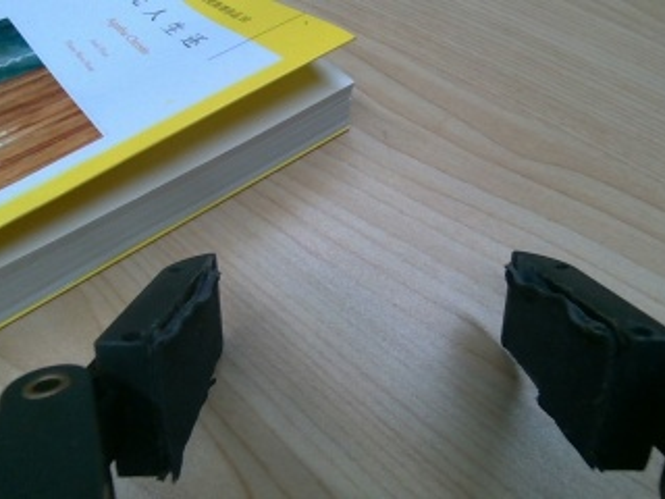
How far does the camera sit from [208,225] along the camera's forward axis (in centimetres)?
12.3

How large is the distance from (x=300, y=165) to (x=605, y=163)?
0.095 m

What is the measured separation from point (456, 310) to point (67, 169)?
9.8 cm

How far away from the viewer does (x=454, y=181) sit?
135mm

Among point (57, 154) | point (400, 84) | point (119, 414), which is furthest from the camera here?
point (400, 84)

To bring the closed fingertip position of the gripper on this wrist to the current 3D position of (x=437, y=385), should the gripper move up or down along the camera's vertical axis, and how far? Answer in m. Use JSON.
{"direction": "down", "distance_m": 0.025}

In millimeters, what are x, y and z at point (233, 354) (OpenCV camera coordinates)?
(-23, 25, 105)

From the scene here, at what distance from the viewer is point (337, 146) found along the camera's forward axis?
0.140 meters

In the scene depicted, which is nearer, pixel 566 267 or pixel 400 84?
pixel 566 267

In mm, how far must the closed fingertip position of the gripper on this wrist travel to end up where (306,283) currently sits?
14

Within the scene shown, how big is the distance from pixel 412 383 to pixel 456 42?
0.425 ft

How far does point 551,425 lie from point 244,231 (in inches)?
3.45

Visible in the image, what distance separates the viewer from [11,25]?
0.135 meters

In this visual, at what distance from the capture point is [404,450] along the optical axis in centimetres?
9.6

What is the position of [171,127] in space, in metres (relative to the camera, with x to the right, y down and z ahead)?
(-0.039, -0.029, 0.108)

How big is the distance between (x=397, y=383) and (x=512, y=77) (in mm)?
118

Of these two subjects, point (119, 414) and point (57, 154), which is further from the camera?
point (57, 154)

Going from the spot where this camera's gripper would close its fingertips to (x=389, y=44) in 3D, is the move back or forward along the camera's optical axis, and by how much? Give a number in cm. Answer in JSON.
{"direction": "forward", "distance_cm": 5.4}

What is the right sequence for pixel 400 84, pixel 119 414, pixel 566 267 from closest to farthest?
pixel 119 414, pixel 566 267, pixel 400 84

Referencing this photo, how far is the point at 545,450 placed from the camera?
9.8cm

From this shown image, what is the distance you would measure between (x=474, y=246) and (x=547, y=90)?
7.4cm

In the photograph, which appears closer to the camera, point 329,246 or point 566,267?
point 566,267

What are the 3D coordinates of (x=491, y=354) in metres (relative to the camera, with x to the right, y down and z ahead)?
(0.038, 0.025, 0.108)

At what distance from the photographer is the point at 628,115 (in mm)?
154

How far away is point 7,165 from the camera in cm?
10.3

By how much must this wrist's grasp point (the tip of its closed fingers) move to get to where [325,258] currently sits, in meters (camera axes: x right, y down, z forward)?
(-0.009, -0.004, 0.007)

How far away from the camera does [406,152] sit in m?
0.140
